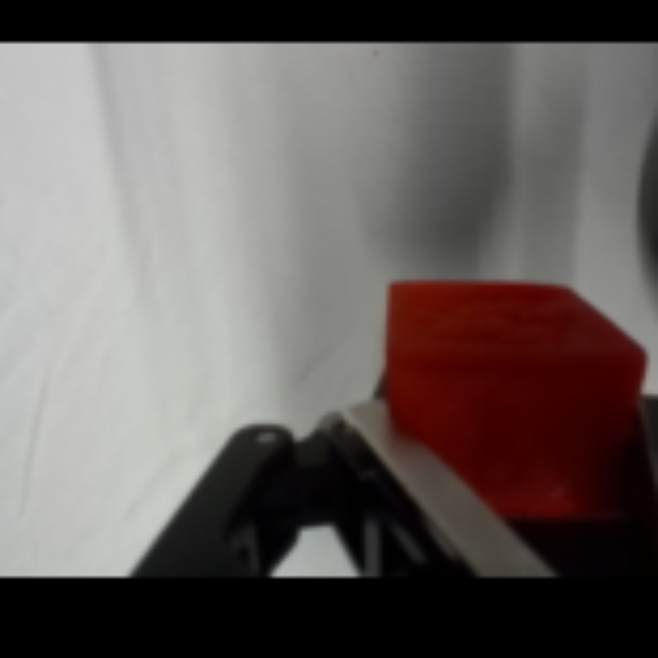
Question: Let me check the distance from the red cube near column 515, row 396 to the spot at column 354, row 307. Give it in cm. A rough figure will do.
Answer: 17

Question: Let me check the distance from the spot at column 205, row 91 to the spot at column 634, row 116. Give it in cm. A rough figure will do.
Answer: 20

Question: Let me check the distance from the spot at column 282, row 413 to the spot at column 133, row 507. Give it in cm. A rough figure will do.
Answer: 11

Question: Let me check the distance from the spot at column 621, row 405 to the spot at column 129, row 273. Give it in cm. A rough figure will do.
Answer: 25

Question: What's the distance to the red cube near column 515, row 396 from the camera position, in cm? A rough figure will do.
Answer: 10

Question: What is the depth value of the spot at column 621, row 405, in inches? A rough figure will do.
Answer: 4

